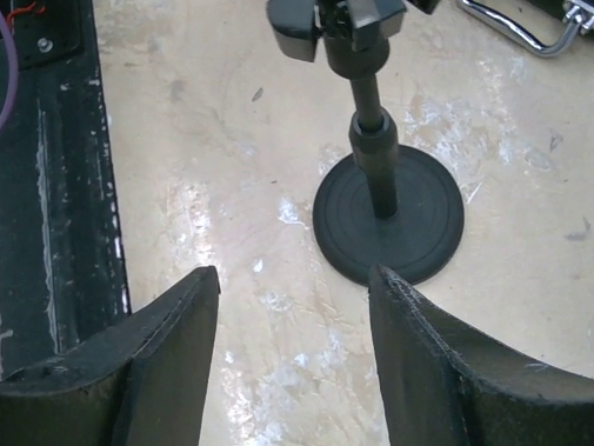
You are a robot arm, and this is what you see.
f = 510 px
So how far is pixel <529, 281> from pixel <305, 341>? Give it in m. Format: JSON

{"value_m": 0.161}

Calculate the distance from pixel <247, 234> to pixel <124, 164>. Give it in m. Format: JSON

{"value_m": 0.135}

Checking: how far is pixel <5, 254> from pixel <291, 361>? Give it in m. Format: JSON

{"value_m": 0.265}

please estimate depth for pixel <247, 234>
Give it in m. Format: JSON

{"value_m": 0.402}

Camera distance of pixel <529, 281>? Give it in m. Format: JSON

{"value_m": 0.349}

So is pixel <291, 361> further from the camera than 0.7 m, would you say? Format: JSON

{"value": false}

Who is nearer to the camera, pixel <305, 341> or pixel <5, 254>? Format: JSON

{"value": "pixel <305, 341>"}

